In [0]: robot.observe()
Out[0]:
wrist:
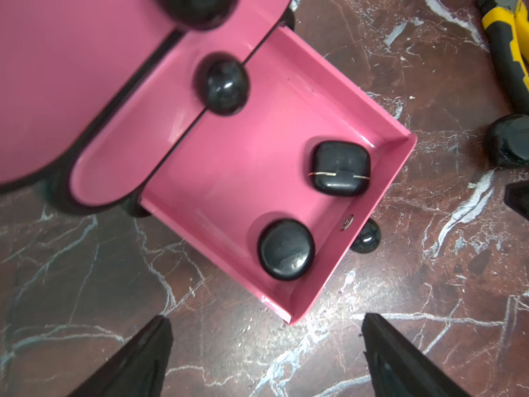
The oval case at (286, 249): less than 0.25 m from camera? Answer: Yes
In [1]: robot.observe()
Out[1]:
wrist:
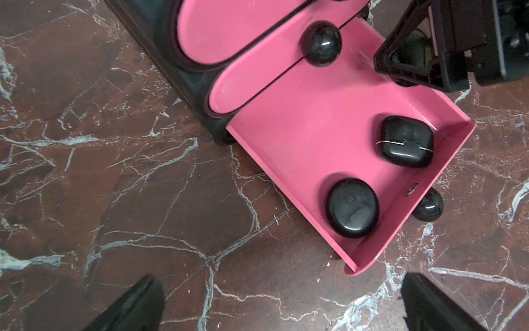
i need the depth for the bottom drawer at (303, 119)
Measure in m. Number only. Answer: 0.248
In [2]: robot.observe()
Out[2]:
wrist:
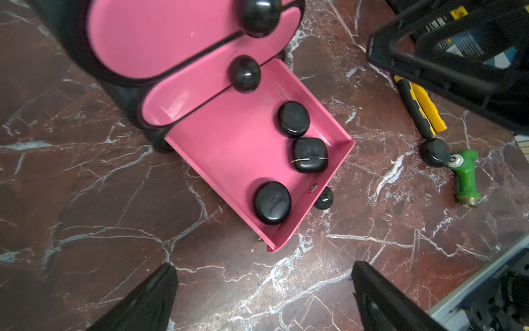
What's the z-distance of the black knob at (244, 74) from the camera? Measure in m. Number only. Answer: 0.159
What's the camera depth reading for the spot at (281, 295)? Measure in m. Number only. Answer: 0.221
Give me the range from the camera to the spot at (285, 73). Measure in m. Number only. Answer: 0.252
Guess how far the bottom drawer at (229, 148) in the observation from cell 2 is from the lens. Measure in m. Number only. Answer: 0.237
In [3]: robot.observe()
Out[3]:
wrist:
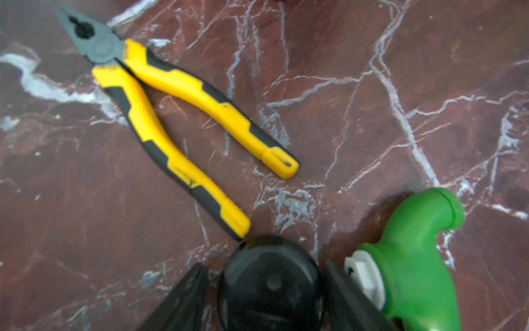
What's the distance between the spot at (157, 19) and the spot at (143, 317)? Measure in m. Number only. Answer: 0.177
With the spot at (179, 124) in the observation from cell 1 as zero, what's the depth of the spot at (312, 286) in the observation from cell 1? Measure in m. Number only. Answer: -0.037
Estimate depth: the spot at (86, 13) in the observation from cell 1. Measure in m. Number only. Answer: 0.300
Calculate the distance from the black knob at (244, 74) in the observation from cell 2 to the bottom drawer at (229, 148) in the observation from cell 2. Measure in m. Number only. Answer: 0.099
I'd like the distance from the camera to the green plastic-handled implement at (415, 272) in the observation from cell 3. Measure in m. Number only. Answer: 0.079
